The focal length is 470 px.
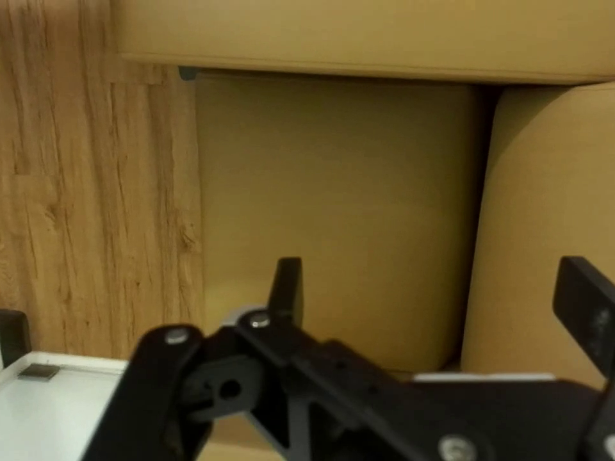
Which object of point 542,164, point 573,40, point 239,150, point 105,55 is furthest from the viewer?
point 105,55

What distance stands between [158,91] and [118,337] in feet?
2.59

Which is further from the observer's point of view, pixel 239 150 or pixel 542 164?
pixel 239 150

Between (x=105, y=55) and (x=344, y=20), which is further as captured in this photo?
(x=105, y=55)

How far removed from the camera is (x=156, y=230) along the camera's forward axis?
1441 mm

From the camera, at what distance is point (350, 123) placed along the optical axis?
779 millimetres

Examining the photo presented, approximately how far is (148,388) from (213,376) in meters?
0.02

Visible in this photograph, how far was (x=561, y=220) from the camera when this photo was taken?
52.9 centimetres

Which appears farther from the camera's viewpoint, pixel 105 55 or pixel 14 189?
pixel 14 189

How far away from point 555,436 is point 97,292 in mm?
1625

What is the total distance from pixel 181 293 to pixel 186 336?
4.694 ft

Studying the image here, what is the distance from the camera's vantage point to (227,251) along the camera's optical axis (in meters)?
0.88

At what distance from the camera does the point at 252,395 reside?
11.8cm

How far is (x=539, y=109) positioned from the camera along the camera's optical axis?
556 mm

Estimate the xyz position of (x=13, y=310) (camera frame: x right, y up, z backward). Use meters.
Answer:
(-0.949, -0.259, -1.609)

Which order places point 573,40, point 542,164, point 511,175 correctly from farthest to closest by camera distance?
1. point 511,175
2. point 542,164
3. point 573,40

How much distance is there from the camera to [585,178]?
19.37 inches

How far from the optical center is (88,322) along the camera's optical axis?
1570 millimetres

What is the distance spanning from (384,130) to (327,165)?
112mm

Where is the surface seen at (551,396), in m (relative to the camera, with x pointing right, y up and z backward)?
(0.048, -0.033, -0.089)

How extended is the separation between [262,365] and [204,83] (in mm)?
780

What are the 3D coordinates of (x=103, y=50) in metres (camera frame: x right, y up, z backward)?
(-0.546, 0.487, -1.319)

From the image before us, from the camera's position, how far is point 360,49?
0.53 meters
